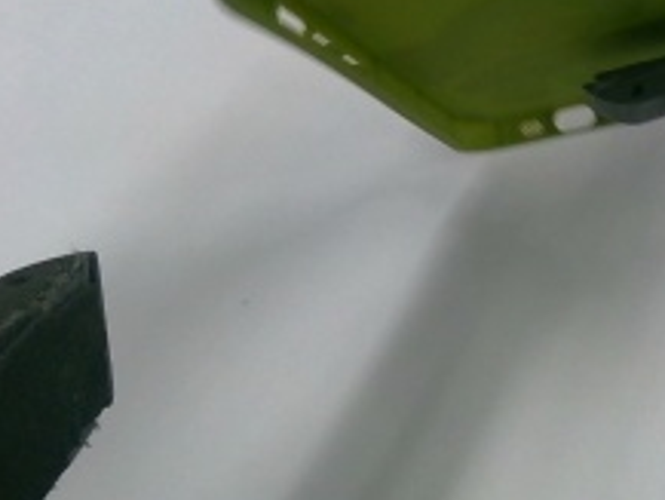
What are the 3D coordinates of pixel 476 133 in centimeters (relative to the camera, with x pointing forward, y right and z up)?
(18.3, 4.1, 3.3)

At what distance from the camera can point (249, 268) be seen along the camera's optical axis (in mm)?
217

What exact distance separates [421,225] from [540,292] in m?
0.046

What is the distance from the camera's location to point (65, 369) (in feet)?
0.259

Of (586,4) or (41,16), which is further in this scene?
(41,16)

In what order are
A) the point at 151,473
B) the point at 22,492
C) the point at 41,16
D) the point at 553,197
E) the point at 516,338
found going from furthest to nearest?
1. the point at 41,16
2. the point at 553,197
3. the point at 516,338
4. the point at 151,473
5. the point at 22,492

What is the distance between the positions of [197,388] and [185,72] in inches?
5.01

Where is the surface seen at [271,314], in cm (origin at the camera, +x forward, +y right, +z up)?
(20.9, -1.9, -2.0)

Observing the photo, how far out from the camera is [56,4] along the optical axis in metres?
0.276

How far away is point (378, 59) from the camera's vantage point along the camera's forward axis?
0.447 feet

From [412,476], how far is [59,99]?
0.183 m

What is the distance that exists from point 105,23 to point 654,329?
0.778ft

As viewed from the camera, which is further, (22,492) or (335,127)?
(335,127)

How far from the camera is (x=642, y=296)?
0.709 feet

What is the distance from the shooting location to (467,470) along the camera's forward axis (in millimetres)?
187

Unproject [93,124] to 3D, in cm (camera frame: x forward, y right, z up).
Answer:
(24.5, -8.6, 4.6)

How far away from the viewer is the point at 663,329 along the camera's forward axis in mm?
210

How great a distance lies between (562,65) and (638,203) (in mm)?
102

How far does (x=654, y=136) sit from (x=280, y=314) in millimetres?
161

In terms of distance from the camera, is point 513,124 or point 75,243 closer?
point 513,124

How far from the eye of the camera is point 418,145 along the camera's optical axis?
24.5cm

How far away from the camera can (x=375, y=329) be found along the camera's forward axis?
0.681 feet

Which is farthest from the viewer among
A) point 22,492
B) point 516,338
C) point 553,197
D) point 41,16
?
point 41,16
